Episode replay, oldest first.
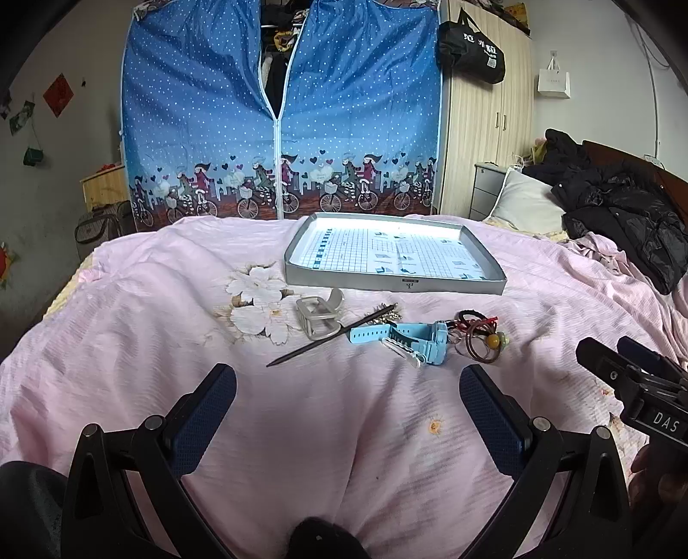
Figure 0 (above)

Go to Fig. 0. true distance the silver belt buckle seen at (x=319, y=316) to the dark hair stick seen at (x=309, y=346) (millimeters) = 46
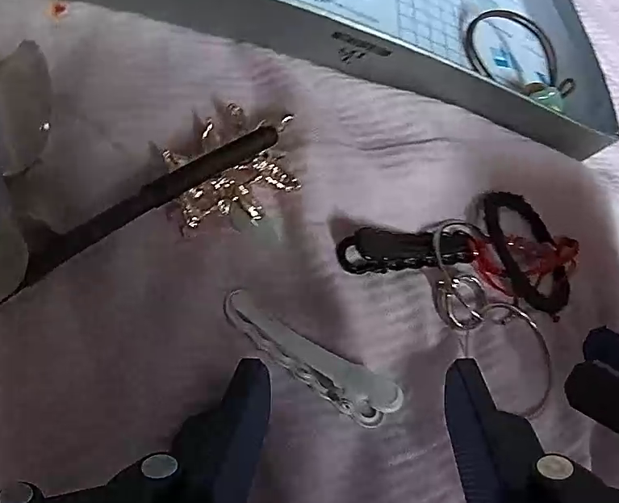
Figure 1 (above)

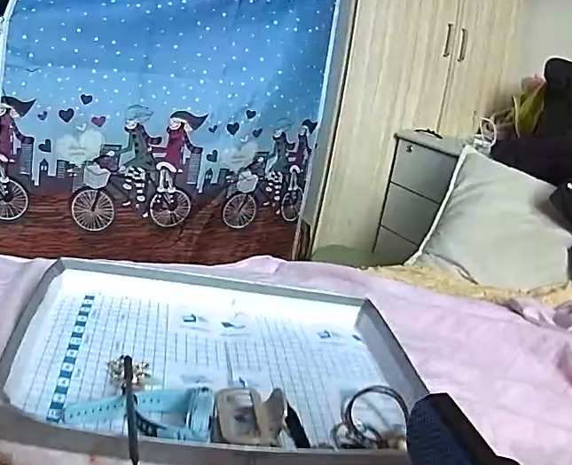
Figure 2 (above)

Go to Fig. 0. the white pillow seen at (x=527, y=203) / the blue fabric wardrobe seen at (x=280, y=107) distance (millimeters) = 1058
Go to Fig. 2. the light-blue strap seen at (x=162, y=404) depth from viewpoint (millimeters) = 392
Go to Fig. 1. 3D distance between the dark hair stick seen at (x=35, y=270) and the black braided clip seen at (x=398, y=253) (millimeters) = 112
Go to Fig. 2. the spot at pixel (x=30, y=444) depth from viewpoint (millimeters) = 328
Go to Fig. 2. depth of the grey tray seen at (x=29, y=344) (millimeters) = 422
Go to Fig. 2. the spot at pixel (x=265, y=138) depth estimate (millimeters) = 1257
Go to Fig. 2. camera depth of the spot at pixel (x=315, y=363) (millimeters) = 523
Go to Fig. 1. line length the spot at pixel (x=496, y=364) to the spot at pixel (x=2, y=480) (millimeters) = 157
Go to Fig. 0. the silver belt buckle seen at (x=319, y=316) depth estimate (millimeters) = 313
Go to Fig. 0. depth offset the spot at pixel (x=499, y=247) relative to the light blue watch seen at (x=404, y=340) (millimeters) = 235
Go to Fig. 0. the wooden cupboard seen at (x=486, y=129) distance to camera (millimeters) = 1110
